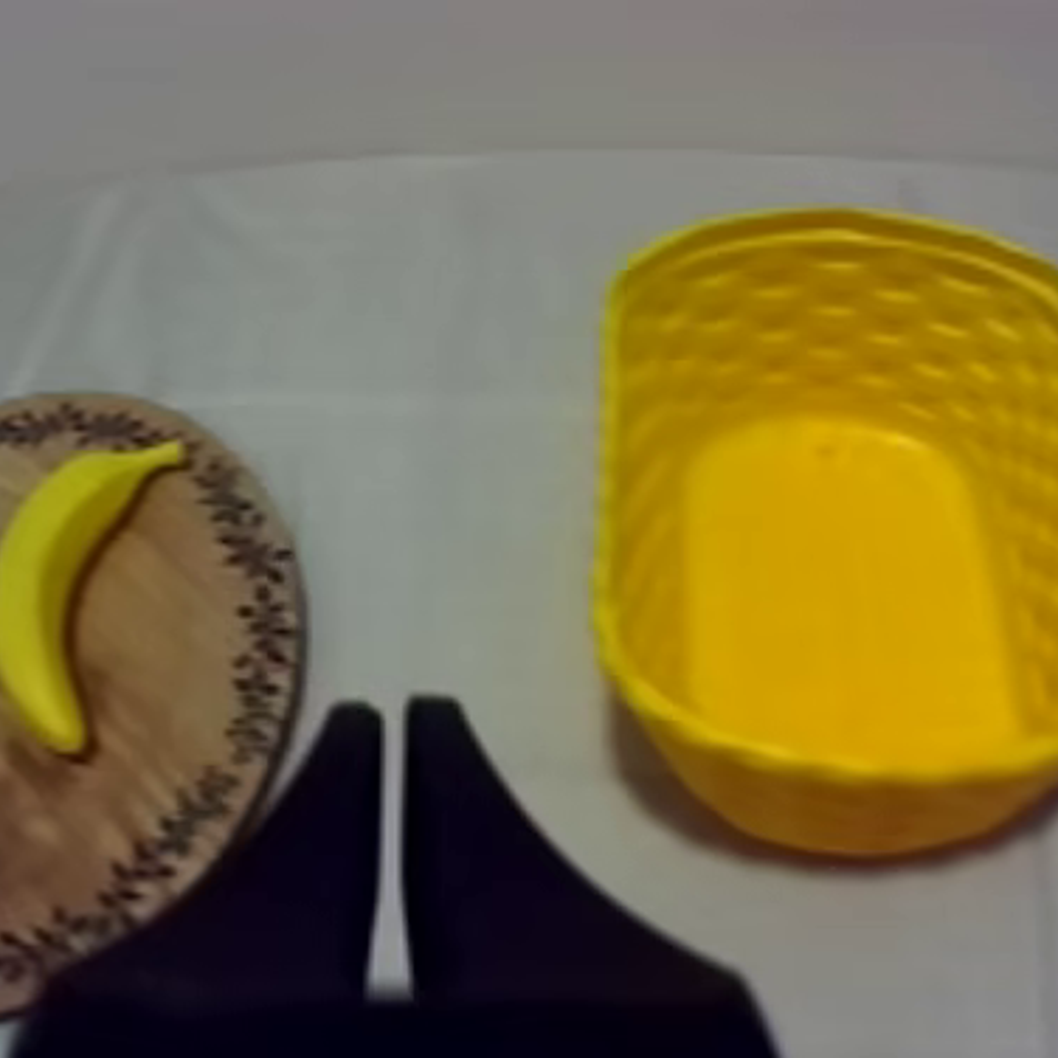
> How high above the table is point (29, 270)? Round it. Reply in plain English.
It's 0 cm up.
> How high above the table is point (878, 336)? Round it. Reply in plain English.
It's 5 cm up.
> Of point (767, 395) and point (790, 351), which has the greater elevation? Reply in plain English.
Point (790, 351) is higher.
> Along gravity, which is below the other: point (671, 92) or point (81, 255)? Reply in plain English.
Point (81, 255) is lower.
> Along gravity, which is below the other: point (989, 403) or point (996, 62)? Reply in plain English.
Point (989, 403) is lower.
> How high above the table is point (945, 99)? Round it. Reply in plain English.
Its height is 4 cm.
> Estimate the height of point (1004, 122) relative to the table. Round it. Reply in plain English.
Its height is 3 cm.
